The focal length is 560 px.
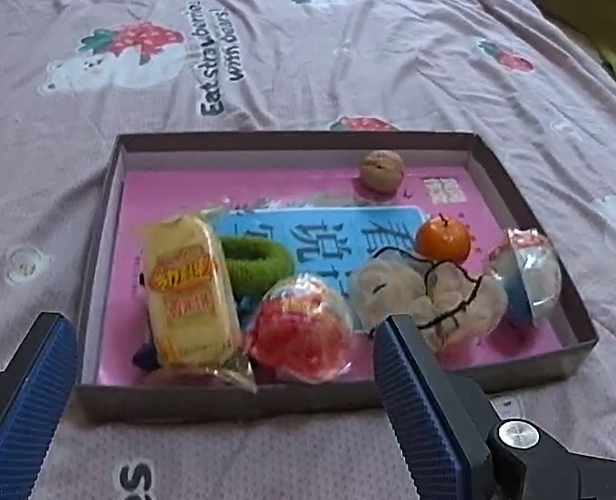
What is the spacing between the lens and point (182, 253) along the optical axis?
0.913 feet

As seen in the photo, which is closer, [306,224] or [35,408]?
[35,408]

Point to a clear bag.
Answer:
(534, 272)

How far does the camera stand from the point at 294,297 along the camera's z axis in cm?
28.3

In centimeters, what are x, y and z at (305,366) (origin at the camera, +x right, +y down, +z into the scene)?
(0.0, 5.7, 26.9)

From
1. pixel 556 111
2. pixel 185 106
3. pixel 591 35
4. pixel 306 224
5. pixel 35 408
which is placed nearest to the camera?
pixel 35 408

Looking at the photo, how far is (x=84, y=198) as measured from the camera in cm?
38.9

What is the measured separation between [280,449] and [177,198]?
0.21 m

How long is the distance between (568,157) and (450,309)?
1.006 ft

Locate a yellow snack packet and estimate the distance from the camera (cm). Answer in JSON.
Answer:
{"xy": [189, 294], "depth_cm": 27.1}

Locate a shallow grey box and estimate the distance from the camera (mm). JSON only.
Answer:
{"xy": [94, 254], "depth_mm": 329}

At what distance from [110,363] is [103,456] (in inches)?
2.26

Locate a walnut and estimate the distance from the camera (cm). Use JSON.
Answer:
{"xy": [383, 172], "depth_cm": 42.2}

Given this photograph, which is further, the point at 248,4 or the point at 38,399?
the point at 248,4

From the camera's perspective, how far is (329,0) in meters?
0.70

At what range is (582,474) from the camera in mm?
78

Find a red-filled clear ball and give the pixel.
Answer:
(302, 326)

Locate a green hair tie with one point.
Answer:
[257,258]

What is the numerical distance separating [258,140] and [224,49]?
0.20 meters

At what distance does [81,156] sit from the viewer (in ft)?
1.41

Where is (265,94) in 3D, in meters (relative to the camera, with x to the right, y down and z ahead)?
(-0.039, -0.149, 0.524)

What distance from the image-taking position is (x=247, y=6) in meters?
0.66

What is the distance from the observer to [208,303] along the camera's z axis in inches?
10.57
